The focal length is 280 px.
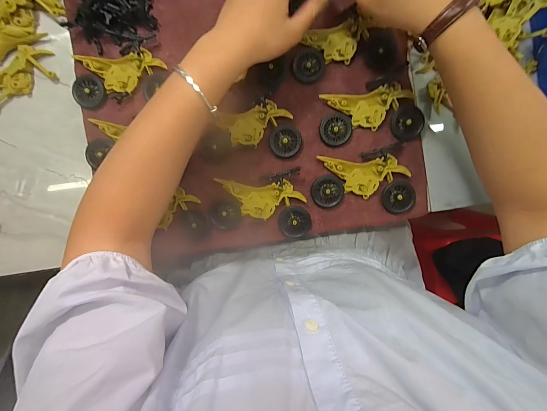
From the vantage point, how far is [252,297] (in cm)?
27.3

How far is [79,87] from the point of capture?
32.8 cm

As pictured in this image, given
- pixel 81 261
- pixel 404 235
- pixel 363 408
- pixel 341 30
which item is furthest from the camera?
pixel 404 235

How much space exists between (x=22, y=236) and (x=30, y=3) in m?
0.274

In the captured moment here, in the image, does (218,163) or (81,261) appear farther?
(218,163)

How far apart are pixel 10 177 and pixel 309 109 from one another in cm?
37.5

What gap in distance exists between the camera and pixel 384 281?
11.01 inches

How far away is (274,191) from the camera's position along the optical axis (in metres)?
0.329

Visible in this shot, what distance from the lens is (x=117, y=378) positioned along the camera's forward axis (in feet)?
0.519

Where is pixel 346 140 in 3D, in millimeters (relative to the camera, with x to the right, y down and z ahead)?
(87, -77, 331)

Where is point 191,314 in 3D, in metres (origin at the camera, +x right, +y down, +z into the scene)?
(-0.075, 0.100, 0.256)

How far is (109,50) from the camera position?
332 mm

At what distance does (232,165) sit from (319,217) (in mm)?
121

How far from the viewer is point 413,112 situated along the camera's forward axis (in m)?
0.331

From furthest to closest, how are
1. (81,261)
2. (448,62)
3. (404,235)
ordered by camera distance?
(404,235) → (448,62) → (81,261)

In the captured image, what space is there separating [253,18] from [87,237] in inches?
8.94

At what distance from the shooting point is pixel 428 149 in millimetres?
345

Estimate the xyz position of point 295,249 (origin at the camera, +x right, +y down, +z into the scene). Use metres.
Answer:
(0.031, 0.063, 0.396)

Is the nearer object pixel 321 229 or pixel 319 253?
pixel 321 229

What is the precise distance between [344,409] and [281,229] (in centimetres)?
18.8

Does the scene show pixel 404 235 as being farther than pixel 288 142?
Yes

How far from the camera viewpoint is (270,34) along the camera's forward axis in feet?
0.810

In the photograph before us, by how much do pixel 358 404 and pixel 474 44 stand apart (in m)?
0.281
